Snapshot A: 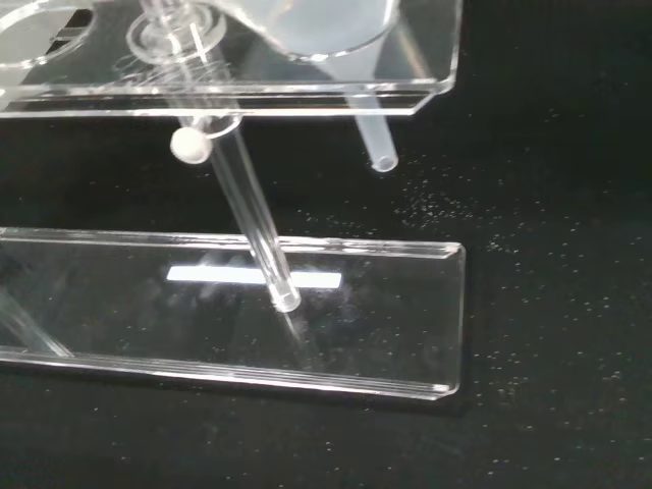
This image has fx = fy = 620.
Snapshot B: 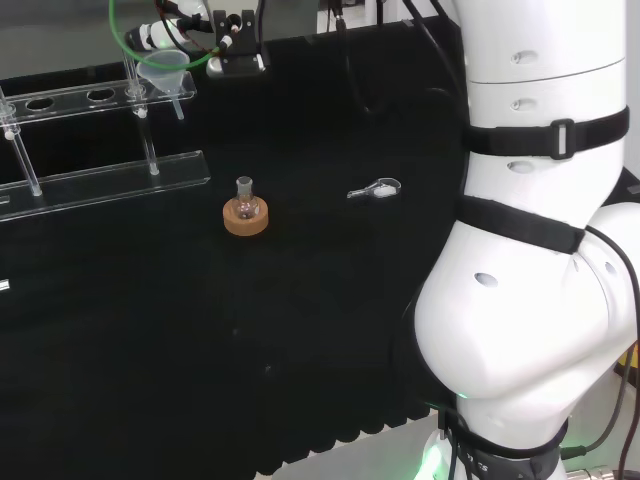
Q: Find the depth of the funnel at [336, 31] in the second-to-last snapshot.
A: 19.0 centimeters
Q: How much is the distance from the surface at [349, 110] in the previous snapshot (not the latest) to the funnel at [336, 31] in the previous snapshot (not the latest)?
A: 2.4 centimeters
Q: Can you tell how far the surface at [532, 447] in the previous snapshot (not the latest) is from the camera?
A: 29.4 centimeters
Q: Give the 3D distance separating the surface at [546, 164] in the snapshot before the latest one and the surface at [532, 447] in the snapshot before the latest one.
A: 19.0 centimeters
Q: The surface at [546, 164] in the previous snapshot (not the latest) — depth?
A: 40.5 centimeters
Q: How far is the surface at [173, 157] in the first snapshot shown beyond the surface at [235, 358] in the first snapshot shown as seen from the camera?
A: 12.2 centimeters
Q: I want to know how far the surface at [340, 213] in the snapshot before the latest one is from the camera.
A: 40.8 centimeters
